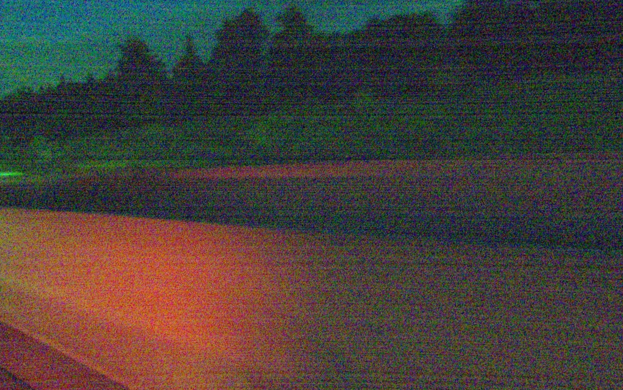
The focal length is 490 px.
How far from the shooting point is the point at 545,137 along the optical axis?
969 inches

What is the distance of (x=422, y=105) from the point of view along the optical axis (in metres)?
34.4

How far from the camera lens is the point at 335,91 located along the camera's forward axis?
7794 centimetres

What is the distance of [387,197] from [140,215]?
3441 mm

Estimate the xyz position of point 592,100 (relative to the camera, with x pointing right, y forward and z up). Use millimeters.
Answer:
(14768, 26042, 4847)

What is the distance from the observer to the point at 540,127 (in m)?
25.4

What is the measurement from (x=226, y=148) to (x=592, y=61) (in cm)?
3399

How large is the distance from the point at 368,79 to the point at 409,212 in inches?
2966

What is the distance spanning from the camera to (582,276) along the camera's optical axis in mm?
1868

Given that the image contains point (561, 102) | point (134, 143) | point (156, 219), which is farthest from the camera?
point (134, 143)

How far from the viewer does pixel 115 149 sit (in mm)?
58220

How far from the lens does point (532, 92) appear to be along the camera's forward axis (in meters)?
29.6

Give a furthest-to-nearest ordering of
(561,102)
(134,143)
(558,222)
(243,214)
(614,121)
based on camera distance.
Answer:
(134,143) > (561,102) > (614,121) > (243,214) > (558,222)

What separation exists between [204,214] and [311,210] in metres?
1.63

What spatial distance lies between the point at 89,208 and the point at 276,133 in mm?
34570

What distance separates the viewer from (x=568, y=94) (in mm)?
27846

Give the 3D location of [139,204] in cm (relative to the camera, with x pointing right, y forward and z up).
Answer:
(-232, 665, -12)

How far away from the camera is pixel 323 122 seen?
3849cm

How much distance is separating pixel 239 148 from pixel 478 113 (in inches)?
775

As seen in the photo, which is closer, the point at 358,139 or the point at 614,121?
the point at 614,121

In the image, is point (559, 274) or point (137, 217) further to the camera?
point (137, 217)

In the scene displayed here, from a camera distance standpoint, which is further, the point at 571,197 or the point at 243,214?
the point at 243,214

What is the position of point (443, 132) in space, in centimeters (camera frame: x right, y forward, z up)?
(788, 2964, 367)
